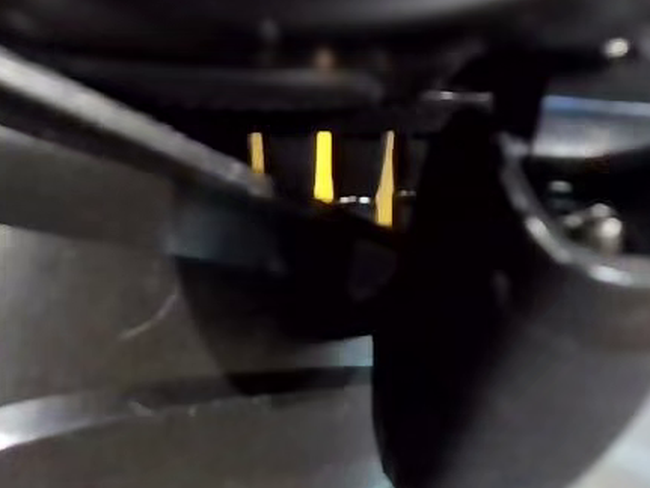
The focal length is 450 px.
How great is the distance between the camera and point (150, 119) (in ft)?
0.205

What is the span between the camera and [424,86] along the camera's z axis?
0.186 ft

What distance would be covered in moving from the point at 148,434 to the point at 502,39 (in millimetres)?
84

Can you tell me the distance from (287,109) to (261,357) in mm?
50

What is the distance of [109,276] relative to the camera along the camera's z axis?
0.074 m

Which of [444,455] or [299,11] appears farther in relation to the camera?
[444,455]

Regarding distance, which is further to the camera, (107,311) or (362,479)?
(362,479)

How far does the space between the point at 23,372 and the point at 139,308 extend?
0.75 inches

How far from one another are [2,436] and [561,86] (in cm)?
9.3

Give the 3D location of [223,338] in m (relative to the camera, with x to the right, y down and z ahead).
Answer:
(-0.019, 0.018, 0.085)

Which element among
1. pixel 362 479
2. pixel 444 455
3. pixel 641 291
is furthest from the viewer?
pixel 362 479

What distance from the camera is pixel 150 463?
8.5 cm

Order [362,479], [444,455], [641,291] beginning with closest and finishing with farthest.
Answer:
1. [641,291]
2. [444,455]
3. [362,479]

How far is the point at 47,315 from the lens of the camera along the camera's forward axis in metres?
0.070

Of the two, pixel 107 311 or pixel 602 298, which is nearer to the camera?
pixel 602 298

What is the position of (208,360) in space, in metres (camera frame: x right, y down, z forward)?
(-0.022, 0.022, 0.085)

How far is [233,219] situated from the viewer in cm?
7.5

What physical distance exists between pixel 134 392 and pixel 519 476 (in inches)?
2.46

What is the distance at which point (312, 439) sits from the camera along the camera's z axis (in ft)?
0.348

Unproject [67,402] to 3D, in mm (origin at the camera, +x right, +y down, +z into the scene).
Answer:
(-42, 26, 74)

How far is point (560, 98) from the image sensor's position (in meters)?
0.053

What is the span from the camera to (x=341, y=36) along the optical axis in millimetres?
50

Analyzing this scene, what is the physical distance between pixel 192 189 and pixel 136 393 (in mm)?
38
